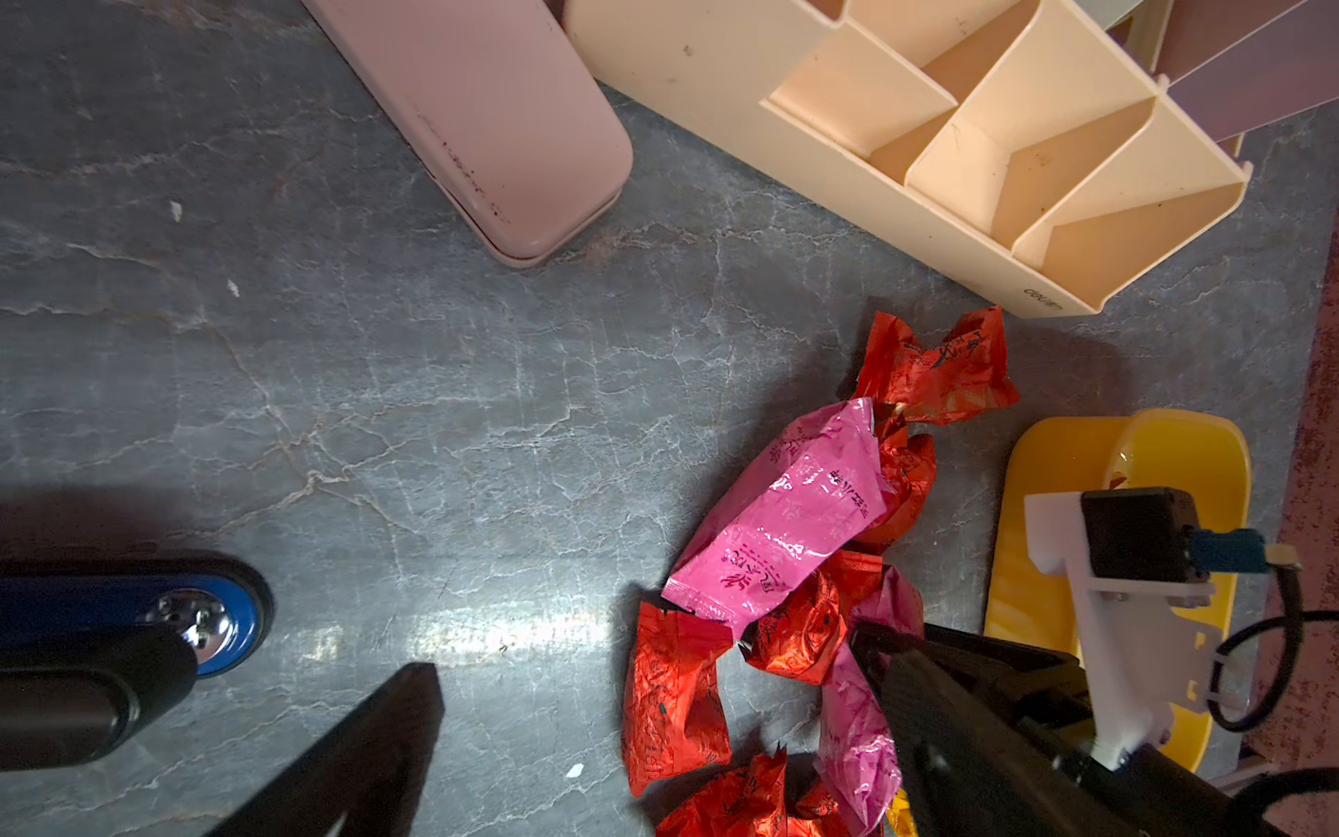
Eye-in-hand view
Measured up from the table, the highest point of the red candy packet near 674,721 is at 0.035 m.
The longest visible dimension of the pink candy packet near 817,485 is 0.123 m.
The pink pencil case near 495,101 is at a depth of 0.174 m.
